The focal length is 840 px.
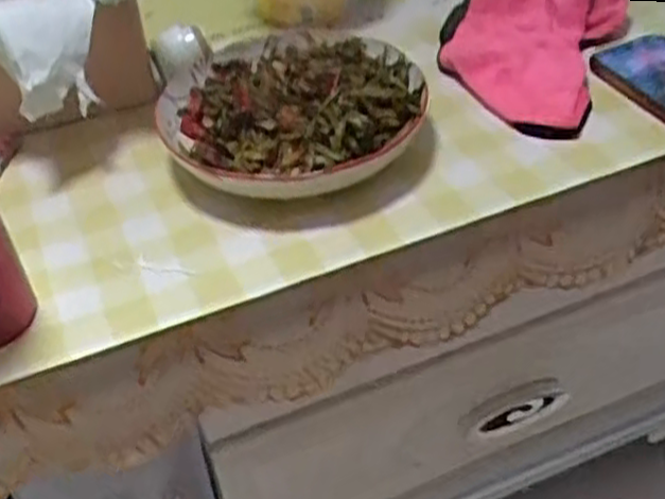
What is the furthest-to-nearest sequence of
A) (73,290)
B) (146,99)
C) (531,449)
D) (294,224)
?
(531,449)
(146,99)
(294,224)
(73,290)

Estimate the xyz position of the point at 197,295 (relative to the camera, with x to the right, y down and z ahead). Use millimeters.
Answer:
(-88, 30, 545)

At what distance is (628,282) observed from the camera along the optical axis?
785 mm

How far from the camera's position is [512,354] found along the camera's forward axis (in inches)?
30.62

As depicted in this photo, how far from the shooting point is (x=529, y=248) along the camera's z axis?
2.110 ft

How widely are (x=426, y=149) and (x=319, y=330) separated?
16.2 centimetres

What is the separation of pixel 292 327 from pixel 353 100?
0.609ft

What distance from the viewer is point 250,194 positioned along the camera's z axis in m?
0.619

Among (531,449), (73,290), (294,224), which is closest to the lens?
(73,290)

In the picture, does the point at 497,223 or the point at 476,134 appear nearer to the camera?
the point at 497,223

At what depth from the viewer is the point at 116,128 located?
710mm

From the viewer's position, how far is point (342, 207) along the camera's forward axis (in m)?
0.630

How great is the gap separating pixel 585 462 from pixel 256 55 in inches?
22.56

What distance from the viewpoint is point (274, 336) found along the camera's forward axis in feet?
1.901

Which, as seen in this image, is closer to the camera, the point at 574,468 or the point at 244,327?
the point at 244,327

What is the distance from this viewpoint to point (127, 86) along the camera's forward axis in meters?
0.720

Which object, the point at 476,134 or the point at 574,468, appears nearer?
the point at 476,134

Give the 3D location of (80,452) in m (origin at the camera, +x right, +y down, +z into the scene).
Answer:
(-0.171, 0.137, 0.557)

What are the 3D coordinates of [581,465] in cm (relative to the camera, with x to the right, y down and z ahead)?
(27.5, 23.9, 93.9)

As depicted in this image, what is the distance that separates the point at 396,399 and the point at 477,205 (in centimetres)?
21.4

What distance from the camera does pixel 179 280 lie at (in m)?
0.563

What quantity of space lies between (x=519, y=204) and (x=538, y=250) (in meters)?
0.049

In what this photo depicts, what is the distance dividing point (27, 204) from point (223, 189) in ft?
0.504
